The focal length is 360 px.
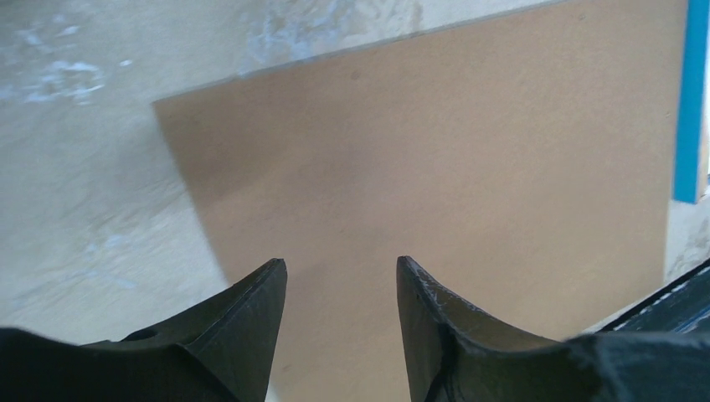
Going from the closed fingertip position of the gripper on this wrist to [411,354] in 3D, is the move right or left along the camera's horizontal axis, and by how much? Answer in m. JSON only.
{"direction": "right", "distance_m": 0.024}

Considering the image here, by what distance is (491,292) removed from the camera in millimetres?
306

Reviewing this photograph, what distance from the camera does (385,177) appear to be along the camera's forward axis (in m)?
0.242

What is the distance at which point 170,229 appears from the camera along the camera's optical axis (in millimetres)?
206

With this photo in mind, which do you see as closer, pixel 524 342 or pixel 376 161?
pixel 524 342

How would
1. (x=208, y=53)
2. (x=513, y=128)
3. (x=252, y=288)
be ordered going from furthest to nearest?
(x=513, y=128) > (x=208, y=53) > (x=252, y=288)

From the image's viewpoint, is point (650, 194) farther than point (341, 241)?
Yes

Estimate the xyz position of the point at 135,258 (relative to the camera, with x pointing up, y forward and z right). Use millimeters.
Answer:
(-31, 204, -129)

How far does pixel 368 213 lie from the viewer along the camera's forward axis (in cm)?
24.5

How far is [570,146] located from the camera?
29.0 cm

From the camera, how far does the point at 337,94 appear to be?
21.7cm

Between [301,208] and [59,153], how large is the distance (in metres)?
0.128

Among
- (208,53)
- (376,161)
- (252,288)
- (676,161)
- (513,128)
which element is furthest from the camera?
(676,161)

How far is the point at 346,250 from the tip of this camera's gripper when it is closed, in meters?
0.099

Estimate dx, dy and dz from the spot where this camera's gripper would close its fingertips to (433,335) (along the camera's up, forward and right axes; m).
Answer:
(-0.006, -0.064, 0.025)

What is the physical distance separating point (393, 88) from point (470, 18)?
0.232ft

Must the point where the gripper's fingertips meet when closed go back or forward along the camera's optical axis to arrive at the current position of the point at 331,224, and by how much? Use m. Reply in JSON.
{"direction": "forward", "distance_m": 0.090}

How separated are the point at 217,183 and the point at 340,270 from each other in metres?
0.099

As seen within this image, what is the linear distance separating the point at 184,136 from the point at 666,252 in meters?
0.474

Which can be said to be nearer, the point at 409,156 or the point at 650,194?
the point at 409,156

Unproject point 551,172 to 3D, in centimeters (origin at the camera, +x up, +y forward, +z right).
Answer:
(2.6, 29.0, 15.5)

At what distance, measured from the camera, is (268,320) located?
116mm

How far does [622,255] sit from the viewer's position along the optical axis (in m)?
0.354

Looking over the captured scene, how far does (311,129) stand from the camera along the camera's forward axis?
0.217 m

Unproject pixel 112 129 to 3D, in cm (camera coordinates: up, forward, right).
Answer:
(3.9, 18.4, -12.8)

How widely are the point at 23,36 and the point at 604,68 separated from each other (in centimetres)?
36.7

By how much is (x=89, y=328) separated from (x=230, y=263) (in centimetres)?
8.6
